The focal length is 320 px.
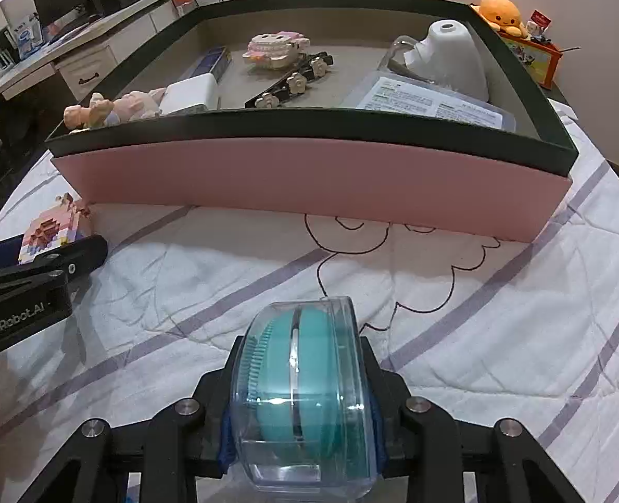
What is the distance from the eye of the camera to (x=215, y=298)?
136mm

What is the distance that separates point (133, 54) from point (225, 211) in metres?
0.177

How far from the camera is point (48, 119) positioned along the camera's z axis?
161.7 centimetres

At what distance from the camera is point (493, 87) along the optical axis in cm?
17.3

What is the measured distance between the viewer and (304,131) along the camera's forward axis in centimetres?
11.8

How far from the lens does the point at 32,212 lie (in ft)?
0.622

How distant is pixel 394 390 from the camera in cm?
8.2

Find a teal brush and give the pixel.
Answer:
(303, 394)

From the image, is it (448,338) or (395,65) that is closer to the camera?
(448,338)

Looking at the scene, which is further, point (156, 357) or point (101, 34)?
point (101, 34)

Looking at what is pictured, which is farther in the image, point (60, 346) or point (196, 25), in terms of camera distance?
point (196, 25)

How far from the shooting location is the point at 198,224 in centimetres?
16.0

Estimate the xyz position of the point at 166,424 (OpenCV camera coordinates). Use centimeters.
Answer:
(-3.4, 4.1, 6.3)

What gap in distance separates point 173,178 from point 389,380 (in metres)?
0.135

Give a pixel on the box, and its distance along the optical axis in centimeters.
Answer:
(306, 181), 13.8 centimeters

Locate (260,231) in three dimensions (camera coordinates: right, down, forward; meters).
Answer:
(-0.023, -0.010, 0.153)

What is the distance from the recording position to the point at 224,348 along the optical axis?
124 mm

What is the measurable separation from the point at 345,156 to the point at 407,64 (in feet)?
0.405
